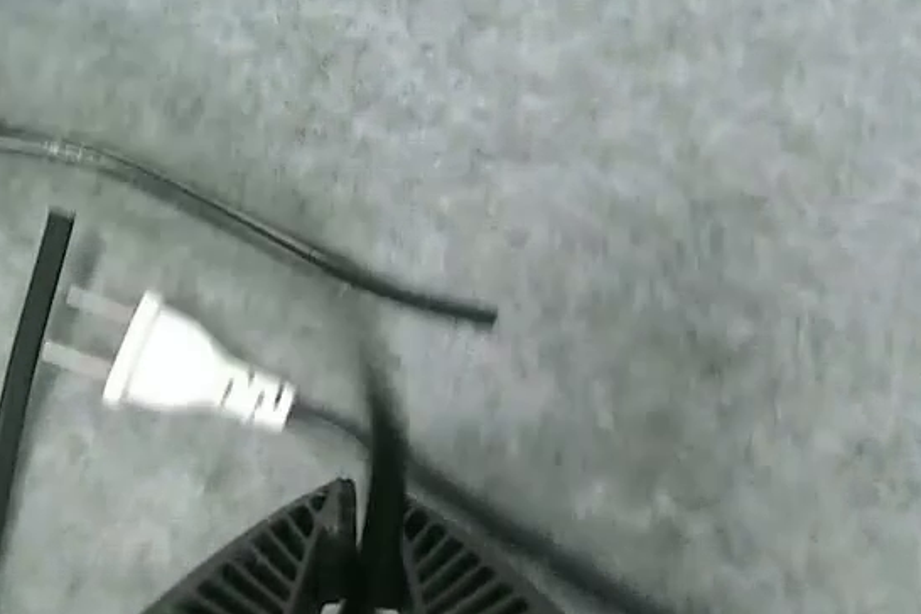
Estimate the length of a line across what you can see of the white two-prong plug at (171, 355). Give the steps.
Physical size ≈ 2.2 cm
Opposite edges: (163, 410), (178, 312)
Size in pixels = sqrt((178 - 163)^2 + (410 - 312)^2) = 99 px
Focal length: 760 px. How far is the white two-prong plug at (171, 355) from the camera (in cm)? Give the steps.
Depth = focal length * physical size / size in pixels = 760 * 2.2 / 99 = 16.9 cm
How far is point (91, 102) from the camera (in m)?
0.190
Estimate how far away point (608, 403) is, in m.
0.187
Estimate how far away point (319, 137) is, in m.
0.196
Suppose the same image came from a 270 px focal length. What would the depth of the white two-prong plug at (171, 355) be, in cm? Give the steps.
Depth = focal length * physical size / size in pixels = 270 * 2.2 / 99 = 6.0 cm
